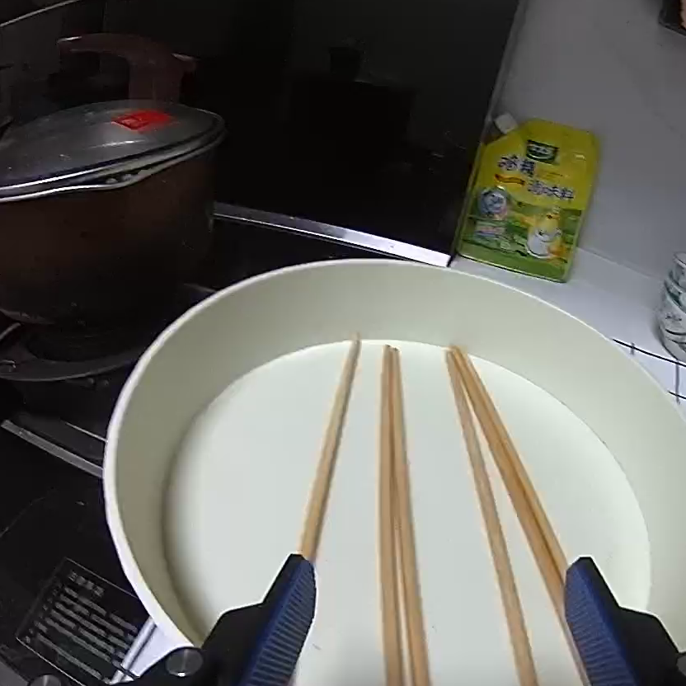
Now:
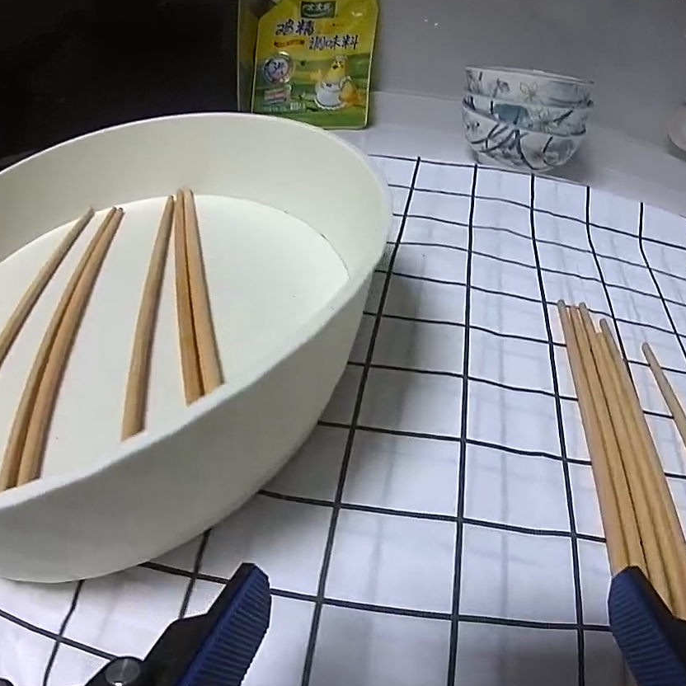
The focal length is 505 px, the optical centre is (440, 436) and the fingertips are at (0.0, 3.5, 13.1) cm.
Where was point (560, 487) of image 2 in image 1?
out of view
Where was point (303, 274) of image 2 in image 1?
[603, 488]
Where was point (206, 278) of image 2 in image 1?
[520, 466]
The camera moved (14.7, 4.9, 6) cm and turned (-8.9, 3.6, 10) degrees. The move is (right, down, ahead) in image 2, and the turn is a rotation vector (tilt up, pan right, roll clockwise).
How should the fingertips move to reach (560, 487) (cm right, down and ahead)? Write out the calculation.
Match in image 1: out of view, so can't triangulate
Depth ≈ 21.4 cm
Right of the camera = (x - centre x) · depth / focal length = (560 - 440) · 21.4 / 505 = 5.1 cm
Down from the camera = (y - centre y) · depth / focal length = (487 - 436) · 21.4 / 505 = 2.2 cm
From the fingertips = (right, down, depth) - fingertips = (5.1, 2.2, 21.4) - (0.0, 3.5, 13.1) = (5.1, -1.3, 8.3) cm
Between the fingers? no
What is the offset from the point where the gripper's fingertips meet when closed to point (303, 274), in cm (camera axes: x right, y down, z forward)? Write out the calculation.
Match in image 1: (603, 488)
Lens distortion: small
With the camera's turn undone = (603, 488) rotated by (8.9, -3.6, -10) degrees = (568, 384)
Shift in x = 568 - 303 = 265 px
Pixels from centre = 568 - 440 = 128 px
Depth = (focal length · move right - pixels from centre · move ahead) / shift = (505 · 14.7 - 128 · 6) / 265 = (7423.5 - 768) / 265 = 6655.5 / 265 = 25.1 cm
Right of the camera ≈ -7.3 cm
Down from the camera ≈ -8.6 cm
From the fingertips = (right, down, depth) - fingertips = (-7.3, -8.6, 25.1) - (0.0, 3.5, 13.1) = (-7.3, -12.1, 12.0) cm
Between the fingers? no
